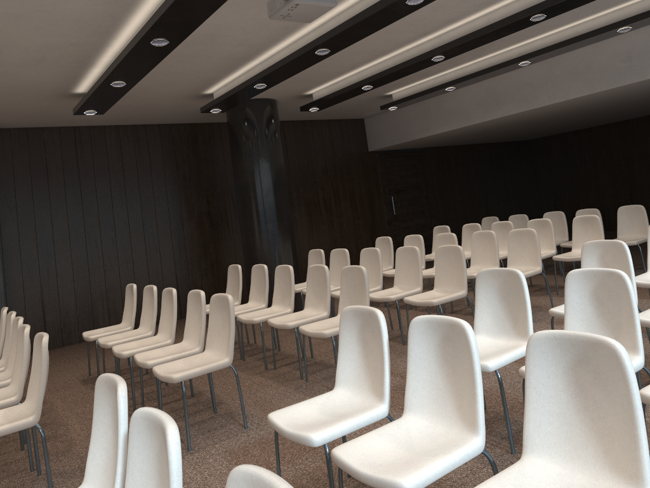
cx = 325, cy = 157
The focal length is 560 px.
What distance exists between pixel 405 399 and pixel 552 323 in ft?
6.87

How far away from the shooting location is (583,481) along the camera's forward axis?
175 centimetres

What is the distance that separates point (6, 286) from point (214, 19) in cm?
528

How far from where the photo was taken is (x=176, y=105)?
7891 mm

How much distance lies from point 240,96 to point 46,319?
13.9 feet

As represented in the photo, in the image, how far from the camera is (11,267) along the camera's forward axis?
7.63m

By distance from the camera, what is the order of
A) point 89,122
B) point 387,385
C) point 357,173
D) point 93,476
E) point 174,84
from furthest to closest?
point 357,173, point 89,122, point 174,84, point 387,385, point 93,476

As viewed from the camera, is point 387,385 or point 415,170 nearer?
point 387,385

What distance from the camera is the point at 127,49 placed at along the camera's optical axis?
4656 millimetres

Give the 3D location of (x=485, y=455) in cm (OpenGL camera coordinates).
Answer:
(61, -112, -210)

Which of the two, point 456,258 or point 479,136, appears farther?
point 479,136

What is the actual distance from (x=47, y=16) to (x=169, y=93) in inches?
115

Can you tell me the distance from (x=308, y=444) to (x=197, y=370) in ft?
5.17

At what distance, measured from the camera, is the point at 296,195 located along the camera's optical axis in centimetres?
1036

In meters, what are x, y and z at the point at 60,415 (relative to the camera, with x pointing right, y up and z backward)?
(-2.23, -2.17, -4.69)

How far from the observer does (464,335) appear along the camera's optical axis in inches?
88.2

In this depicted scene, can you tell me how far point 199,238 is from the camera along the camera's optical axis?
919cm

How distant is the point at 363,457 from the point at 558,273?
6.97 metres

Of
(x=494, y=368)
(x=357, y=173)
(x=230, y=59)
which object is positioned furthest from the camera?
(x=357, y=173)

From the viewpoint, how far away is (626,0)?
19.4 feet

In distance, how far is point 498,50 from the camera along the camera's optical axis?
730 centimetres

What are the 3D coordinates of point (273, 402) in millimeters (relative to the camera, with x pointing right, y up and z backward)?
(-399, -1882, -4287)
